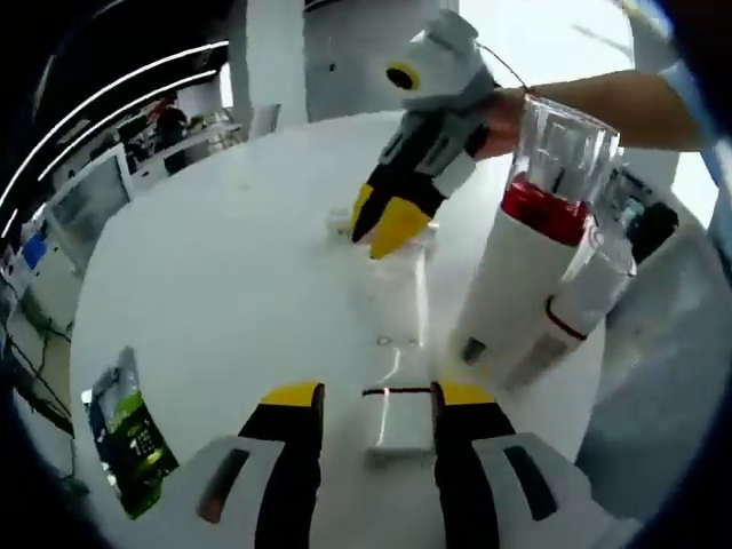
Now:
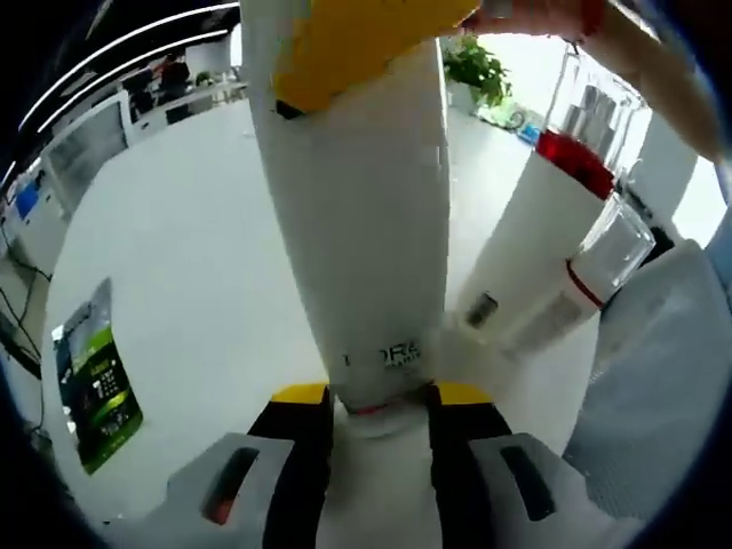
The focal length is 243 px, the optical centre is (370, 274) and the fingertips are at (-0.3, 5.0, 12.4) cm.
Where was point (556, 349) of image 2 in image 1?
[549, 379]
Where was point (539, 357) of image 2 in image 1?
[533, 387]
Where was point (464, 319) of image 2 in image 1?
[457, 357]
